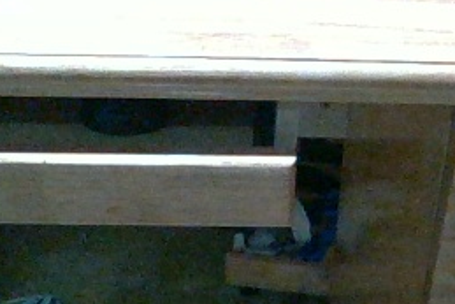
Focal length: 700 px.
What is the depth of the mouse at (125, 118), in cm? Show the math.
Physical size: about 4.8 cm
Edges: (81, 118), (166, 118)
Size in pixels = 166 - 81 = 85 px
Distance from the camera = focal length * physical size / size in pixels = 700 * 4.8 / 85 = 39.5 cm
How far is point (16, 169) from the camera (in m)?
0.366
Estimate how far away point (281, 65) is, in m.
0.389
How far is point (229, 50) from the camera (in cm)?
40.4
